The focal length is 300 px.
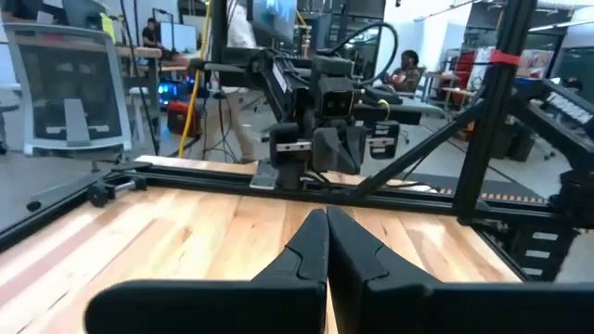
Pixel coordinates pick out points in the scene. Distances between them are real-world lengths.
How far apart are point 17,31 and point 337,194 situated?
197.5 centimetres

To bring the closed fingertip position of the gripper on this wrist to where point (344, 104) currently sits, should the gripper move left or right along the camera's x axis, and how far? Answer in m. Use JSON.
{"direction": "right", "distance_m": 0.053}

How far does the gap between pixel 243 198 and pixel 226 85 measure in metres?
0.495

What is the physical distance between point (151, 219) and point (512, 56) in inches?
27.02

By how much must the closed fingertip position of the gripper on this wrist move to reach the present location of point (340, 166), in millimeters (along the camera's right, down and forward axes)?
(42, -24, 278)

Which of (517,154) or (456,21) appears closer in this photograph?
(517,154)

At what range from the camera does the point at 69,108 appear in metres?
1.715

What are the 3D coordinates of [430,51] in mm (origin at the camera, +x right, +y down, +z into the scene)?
(1984, -1800, 4533)

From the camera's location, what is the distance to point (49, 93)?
1697 millimetres

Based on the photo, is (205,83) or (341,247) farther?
(205,83)

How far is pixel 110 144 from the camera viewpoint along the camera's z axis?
183.5 centimetres

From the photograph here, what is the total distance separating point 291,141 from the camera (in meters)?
0.414

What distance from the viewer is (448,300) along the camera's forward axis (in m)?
0.034

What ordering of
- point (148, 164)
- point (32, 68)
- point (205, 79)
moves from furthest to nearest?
1. point (32, 68)
2. point (205, 79)
3. point (148, 164)

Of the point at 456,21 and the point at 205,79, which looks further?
the point at 456,21

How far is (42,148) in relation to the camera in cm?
172.3

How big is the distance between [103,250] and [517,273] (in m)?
0.622

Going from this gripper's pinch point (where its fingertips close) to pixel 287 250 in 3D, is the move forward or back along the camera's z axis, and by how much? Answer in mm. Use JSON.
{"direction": "back", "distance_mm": 39}

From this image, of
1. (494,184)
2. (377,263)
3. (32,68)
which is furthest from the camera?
(494,184)

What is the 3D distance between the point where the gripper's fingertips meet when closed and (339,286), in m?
0.031

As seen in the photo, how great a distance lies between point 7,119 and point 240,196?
3.294 metres

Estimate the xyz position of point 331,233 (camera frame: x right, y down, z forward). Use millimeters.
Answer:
(9, 17, 83)

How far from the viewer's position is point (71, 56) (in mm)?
1700

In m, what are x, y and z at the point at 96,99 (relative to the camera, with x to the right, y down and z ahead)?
(-1.225, -0.424, 1.793)

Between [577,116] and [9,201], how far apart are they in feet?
9.262

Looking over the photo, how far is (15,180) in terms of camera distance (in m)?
2.228

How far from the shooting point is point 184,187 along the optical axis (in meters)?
0.634
